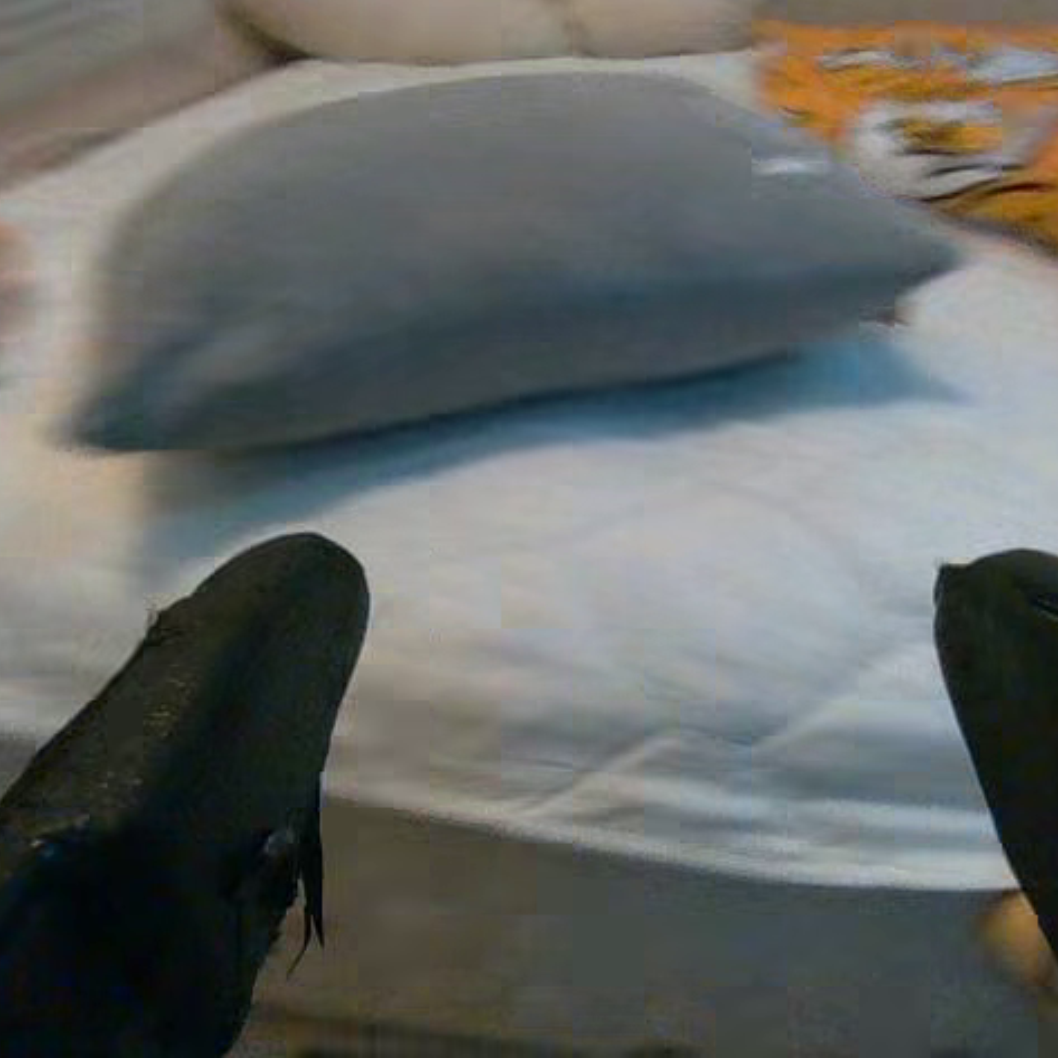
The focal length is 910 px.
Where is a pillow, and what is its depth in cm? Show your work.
Position in the image: (405, 253)
Endpoints: (102, 307), (858, 179)
Apparent size = sqrt((858 - 102)^2 + (307 - 179)^2) = 767 px
Physical size ≈ 32.6 cm
Depth = focal length * physical size / apparent size = 910 * 32.6 / 767 = 38.7 cm
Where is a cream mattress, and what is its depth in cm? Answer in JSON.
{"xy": [649, 634], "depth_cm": 36.4}
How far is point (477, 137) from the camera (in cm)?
39.3
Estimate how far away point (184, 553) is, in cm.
40.1
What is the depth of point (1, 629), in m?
0.40
